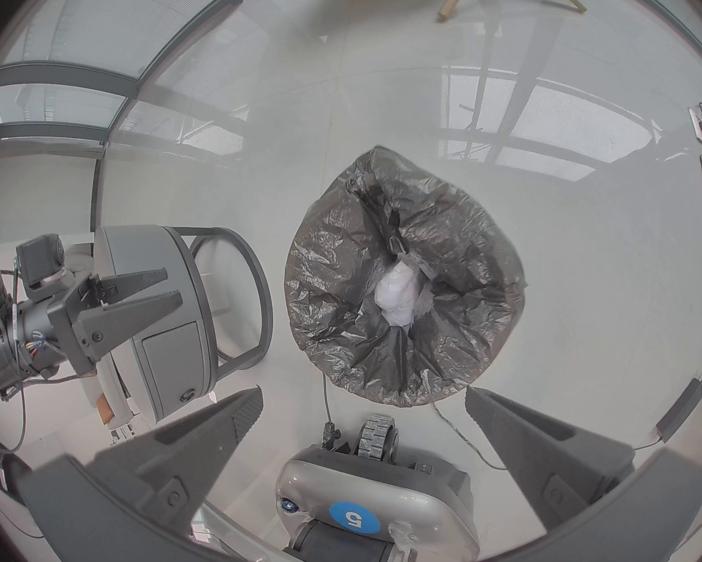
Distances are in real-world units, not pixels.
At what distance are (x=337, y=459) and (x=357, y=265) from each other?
38.7cm

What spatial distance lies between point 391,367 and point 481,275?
0.461 feet

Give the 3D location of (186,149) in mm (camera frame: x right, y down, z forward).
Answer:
(-678, -539, 682)

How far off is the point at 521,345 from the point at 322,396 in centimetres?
51.6

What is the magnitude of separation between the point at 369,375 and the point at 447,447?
17.69 inches

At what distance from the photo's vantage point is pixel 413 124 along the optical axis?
37.4 centimetres

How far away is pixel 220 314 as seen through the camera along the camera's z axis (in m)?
0.697

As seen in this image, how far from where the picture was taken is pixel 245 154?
55.2cm

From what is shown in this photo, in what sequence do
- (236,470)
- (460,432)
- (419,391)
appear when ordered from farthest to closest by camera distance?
1. (236,470)
2. (460,432)
3. (419,391)

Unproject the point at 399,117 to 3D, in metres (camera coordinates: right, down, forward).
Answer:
(0.099, -0.342, 0.381)

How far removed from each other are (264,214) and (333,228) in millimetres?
416

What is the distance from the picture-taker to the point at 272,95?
491mm

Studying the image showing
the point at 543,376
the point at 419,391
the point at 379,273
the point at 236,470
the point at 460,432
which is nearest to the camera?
the point at 419,391

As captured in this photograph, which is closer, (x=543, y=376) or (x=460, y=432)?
(x=543, y=376)

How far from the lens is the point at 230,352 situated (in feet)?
2.338

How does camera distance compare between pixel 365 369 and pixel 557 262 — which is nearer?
pixel 365 369

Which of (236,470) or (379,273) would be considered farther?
(236,470)

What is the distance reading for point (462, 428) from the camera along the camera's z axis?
0.417 metres

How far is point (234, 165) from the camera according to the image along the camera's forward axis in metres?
0.575

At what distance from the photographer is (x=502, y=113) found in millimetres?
300

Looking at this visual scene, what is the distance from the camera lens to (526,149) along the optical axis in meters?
0.297

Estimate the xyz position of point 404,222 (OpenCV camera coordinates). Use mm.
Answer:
(50, -55, 193)

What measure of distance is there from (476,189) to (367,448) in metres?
0.568
